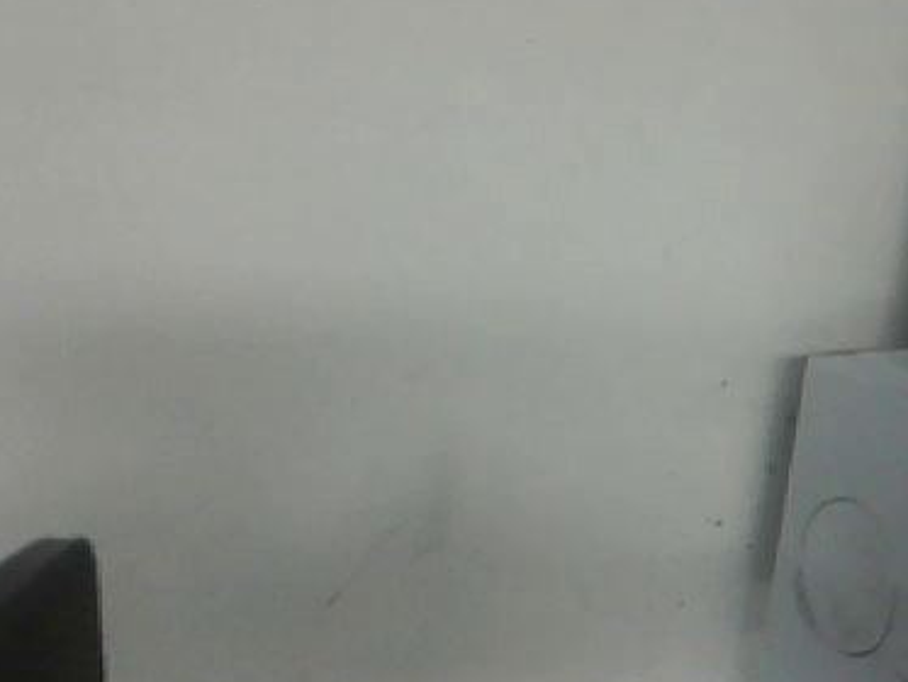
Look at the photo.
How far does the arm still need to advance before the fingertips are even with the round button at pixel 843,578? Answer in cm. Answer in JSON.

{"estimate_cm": 14.7}

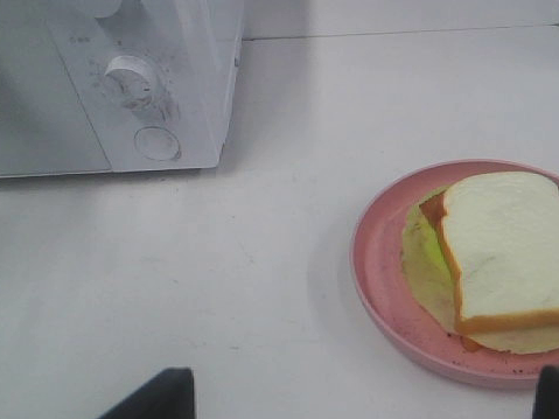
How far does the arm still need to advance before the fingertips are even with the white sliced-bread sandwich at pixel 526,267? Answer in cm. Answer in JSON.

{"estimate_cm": 26.6}

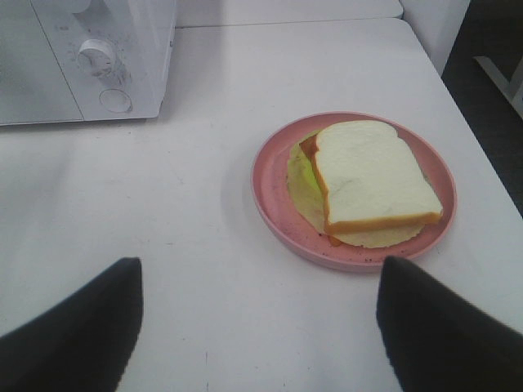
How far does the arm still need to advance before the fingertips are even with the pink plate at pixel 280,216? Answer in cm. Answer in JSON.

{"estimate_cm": 28.7}

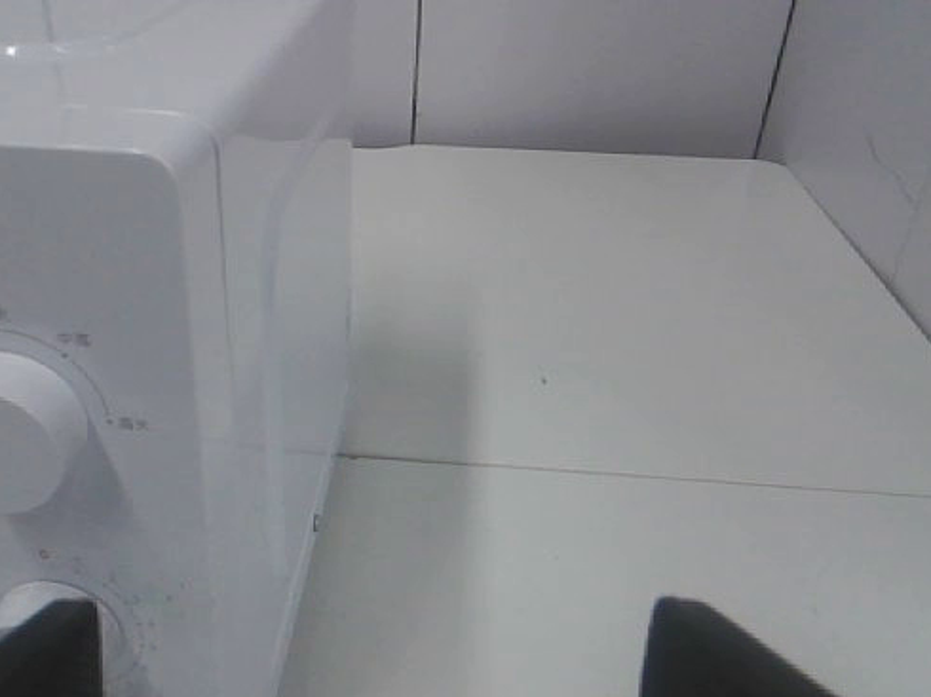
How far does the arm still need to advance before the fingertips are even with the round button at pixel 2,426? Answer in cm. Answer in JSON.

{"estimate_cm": 10.6}

